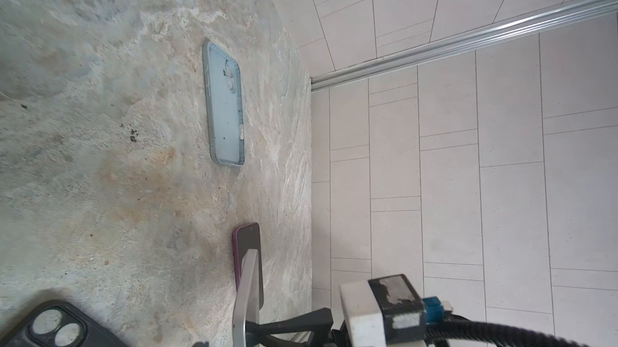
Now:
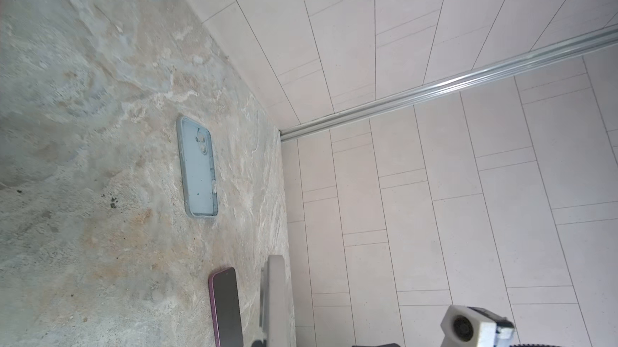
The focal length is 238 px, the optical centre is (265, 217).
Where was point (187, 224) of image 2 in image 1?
[212, 171]
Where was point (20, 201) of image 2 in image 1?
[26, 119]
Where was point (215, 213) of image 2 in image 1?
[241, 162]
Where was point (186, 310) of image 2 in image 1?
[210, 263]
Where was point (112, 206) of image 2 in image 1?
[132, 139]
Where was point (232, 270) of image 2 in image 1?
[256, 225]
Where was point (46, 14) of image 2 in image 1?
out of view
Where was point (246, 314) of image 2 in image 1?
[268, 272]
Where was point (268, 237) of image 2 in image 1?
[293, 196]
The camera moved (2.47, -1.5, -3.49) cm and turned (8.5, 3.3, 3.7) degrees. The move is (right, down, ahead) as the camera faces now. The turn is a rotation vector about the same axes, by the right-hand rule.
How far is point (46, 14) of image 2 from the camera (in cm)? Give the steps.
In image 1: out of view, so can't triangulate
Depth ≈ 22.6 cm
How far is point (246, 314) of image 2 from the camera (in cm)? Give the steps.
In image 1: (268, 272)
Lens distortion: small, but non-square pixels can throw off triangulation
Depth ≈ 48.5 cm
